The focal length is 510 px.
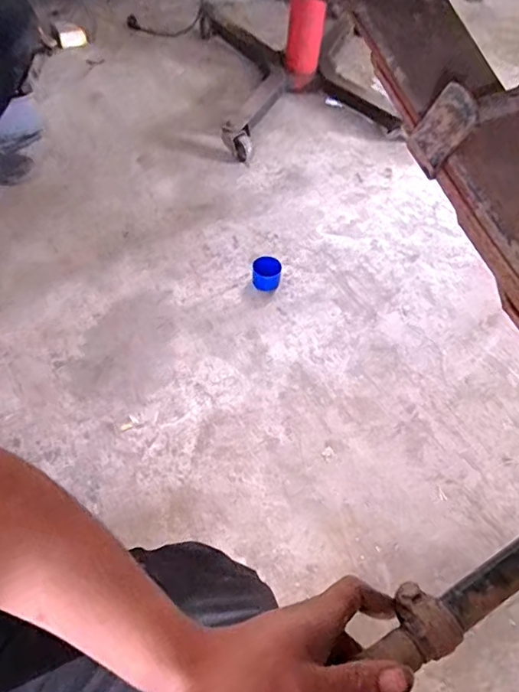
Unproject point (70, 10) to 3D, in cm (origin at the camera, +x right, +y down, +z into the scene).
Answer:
(-64.9, -115.0, 174.9)

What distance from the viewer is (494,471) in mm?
912

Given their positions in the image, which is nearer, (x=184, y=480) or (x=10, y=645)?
(x=10, y=645)

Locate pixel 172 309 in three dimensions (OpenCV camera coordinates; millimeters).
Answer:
(-186, -78, 1093)

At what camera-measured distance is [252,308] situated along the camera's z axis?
44.24 inches

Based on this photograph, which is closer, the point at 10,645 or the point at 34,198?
the point at 10,645

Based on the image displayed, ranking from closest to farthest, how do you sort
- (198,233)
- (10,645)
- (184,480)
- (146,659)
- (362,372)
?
(146,659), (10,645), (184,480), (362,372), (198,233)

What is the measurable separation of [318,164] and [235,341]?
675 millimetres

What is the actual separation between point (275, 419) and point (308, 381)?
0.11 meters

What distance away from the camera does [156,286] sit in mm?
1143

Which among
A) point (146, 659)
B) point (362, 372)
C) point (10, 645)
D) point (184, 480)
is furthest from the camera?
point (362, 372)

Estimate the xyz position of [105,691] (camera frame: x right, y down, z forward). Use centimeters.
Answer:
(-13.7, 30.7, 45.3)

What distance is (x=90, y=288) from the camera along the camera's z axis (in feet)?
3.71

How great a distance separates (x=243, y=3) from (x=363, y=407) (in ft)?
5.52

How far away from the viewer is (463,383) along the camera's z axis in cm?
102.3

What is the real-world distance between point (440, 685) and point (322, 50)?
1654 mm

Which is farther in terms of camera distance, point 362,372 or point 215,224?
point 215,224

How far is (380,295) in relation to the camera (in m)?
1.16

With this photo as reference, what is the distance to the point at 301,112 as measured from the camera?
5.260 feet

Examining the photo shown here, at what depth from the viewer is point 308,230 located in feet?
4.19

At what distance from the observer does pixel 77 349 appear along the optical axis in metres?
1.04

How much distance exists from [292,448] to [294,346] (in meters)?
0.23

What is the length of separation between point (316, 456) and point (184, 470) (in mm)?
235
